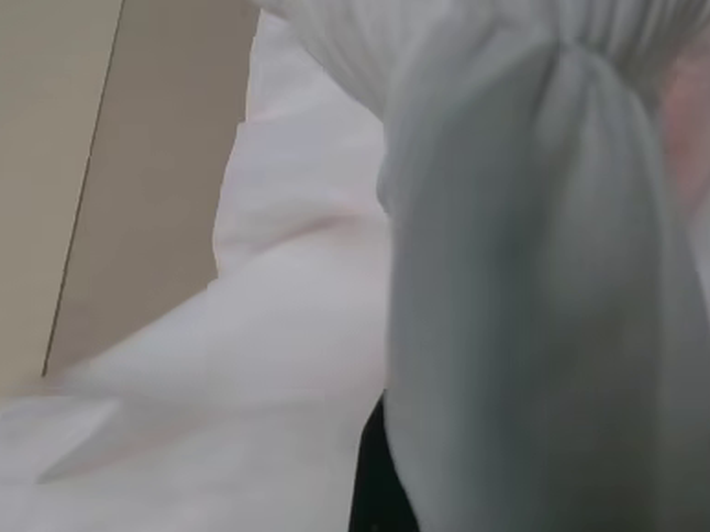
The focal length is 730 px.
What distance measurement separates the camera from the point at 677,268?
7.1cm

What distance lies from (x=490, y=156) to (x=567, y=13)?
0.018 meters

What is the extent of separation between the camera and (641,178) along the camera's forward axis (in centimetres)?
6.9

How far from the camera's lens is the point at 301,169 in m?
0.247

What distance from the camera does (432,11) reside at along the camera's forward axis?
0.074m

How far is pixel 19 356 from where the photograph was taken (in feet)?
0.922

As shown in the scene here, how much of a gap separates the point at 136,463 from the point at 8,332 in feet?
0.447

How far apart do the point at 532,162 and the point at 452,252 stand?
0.012 meters

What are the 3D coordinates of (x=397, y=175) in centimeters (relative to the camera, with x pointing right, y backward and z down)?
(0.5, -7.5, -1.0)

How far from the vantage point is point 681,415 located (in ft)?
0.224

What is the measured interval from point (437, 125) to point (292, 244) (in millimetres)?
162

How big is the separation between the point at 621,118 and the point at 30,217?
0.981 ft

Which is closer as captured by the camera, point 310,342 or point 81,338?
point 310,342

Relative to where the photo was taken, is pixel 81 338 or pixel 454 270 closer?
pixel 454 270

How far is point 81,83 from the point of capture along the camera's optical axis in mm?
349

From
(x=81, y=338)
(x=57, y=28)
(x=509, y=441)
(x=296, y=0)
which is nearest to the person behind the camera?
(x=509, y=441)

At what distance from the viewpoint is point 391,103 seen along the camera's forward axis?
0.079 meters

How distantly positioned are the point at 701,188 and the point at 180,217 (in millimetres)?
182

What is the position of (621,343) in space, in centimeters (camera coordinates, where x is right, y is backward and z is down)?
(2.6, -6.8, 0.8)

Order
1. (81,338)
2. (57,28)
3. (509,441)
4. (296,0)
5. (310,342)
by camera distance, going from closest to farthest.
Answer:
(509,441), (296,0), (310,342), (81,338), (57,28)

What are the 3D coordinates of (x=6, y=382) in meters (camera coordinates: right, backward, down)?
(-0.126, -0.277, 0.042)

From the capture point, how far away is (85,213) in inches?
11.89

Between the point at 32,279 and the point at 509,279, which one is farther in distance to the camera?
the point at 32,279
